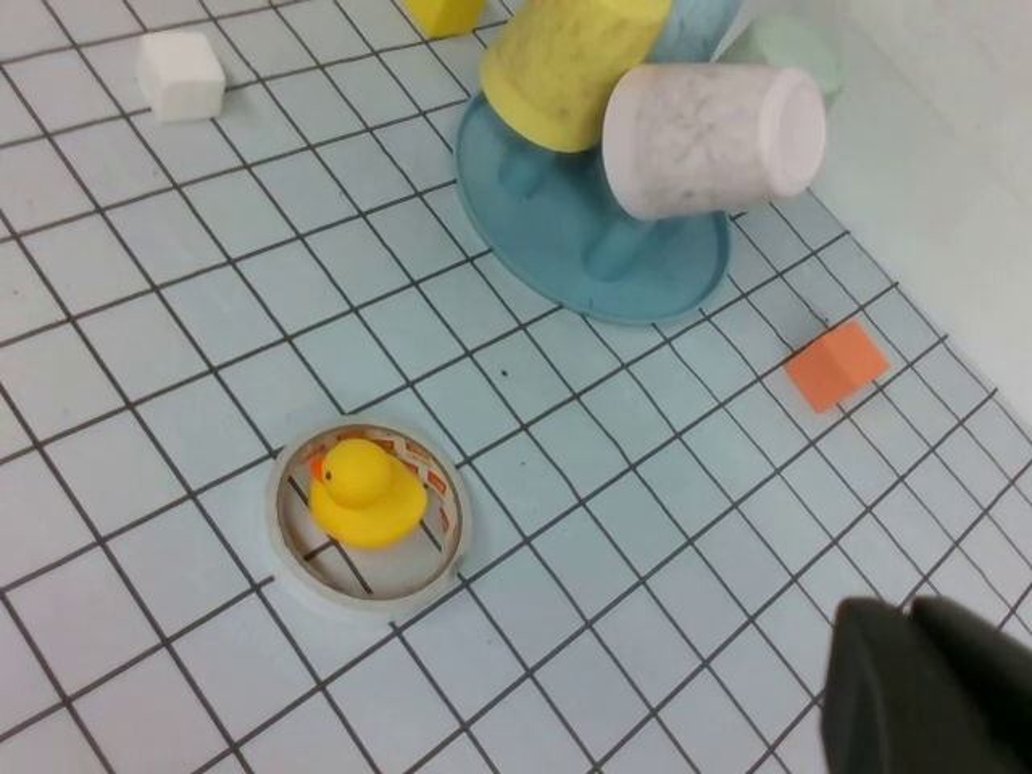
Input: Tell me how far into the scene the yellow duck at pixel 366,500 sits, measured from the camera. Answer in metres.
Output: I'd say 0.411m.
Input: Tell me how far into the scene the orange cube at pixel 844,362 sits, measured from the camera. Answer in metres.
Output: I'd say 0.576m.
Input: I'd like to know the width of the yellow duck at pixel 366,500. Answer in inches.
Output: Around 2.0in across.
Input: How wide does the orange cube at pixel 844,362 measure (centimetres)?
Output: Somewhere near 5.1cm.
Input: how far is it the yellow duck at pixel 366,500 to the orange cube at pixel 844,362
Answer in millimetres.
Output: roughly 313mm
